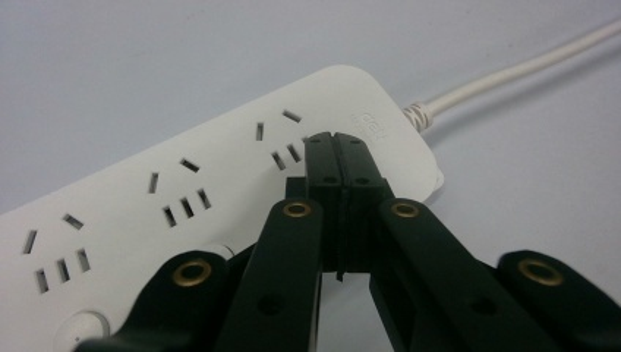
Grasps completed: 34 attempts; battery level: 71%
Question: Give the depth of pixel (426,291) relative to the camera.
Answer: roughly 5.6 centimetres

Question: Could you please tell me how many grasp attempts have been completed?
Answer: 34 attempts

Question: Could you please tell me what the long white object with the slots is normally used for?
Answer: Plugging in electrical devices

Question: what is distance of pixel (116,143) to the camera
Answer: roughly 15.2 centimetres

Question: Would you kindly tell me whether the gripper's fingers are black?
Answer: Yes, they are black.

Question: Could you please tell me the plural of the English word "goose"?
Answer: Geese

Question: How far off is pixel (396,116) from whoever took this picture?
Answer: roughly 12.4 centimetres

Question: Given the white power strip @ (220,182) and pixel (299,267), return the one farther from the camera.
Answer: the white power strip @ (220,182)

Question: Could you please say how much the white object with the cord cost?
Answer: I'm sorry, but the photo can't tell me its price.

